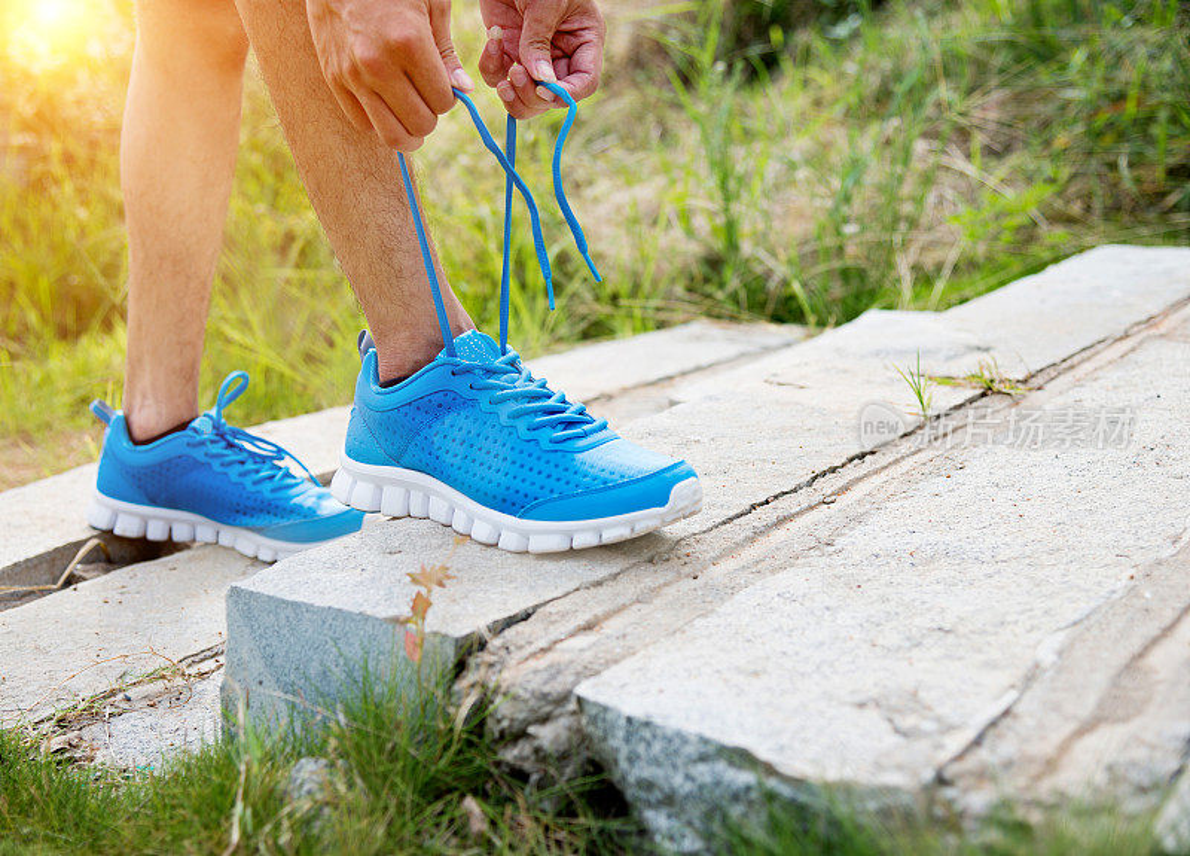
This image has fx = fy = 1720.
Checking: how far is the shoe toe cap at (615, 496) from my camera right now?
Answer:
1.24 meters
distance camera the spot at (142, 344)
Answer:
1.54 meters
Give the range difference of the white rubber sole at (491, 521) relative to the spot at (951, 698).
Answer:
0.23 meters
Report the depth value at the spot at (908, 585).
Answer:
1.18 meters
Is the spot at (631, 681) at less than 0.8 meters from the camera?
Answer:
No
